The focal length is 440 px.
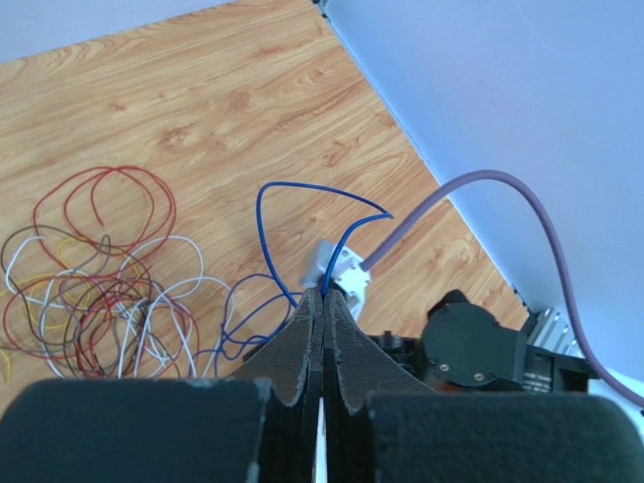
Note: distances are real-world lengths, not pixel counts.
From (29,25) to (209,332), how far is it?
37.2cm

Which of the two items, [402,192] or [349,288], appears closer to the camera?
[349,288]

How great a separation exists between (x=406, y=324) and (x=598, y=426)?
24.46 inches

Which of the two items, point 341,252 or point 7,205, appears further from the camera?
point 7,205

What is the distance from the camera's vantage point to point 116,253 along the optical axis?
0.468 metres

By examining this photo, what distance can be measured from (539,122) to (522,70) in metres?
0.081

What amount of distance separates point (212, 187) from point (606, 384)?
0.451 meters

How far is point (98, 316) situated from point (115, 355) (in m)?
0.043

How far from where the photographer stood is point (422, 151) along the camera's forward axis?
0.786m

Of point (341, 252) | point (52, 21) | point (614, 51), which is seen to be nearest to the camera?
point (341, 252)

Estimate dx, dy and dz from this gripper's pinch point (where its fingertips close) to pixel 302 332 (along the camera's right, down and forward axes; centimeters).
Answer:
(-0.5, 0.1, -4.8)

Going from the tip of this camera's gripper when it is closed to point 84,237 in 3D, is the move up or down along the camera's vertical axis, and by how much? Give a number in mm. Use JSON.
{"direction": "up", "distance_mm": 24}

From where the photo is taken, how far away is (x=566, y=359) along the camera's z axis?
0.330 m

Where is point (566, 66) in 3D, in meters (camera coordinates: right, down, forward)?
(0.336, -0.241, 0.592)

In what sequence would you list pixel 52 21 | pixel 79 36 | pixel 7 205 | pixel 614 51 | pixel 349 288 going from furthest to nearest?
pixel 614 51 > pixel 79 36 > pixel 52 21 > pixel 7 205 > pixel 349 288

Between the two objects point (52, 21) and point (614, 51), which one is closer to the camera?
point (52, 21)

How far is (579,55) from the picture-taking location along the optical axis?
0.576m

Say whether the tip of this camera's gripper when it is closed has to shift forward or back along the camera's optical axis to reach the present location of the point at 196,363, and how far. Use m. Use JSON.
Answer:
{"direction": "forward", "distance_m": 0.327}

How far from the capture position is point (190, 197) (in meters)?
0.528

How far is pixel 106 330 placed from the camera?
1.449 ft

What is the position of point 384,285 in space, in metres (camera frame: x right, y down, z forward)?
(0.091, 0.064, 0.635)

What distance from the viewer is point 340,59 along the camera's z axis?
73.1 centimetres

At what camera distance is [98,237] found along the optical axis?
1.525 feet

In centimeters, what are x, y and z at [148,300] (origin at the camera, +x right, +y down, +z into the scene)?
(-18.7, 6.4, 47.0)

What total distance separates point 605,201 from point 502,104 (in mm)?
213

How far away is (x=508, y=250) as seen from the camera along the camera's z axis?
79.8 centimetres

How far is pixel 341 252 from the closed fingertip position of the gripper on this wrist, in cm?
18.8
